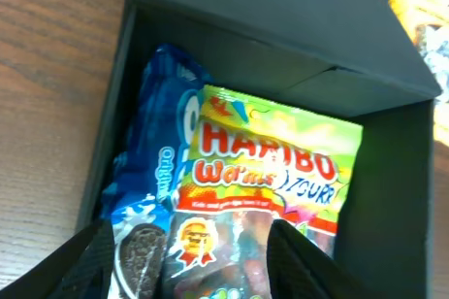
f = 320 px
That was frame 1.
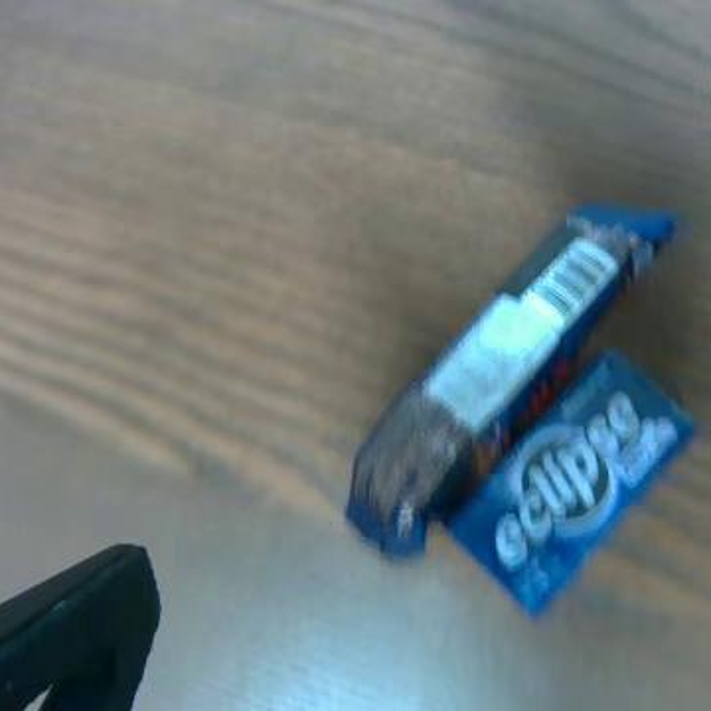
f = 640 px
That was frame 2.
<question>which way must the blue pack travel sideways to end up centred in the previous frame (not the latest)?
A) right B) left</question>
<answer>A)</answer>
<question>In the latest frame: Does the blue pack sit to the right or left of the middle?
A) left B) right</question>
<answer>B)</answer>
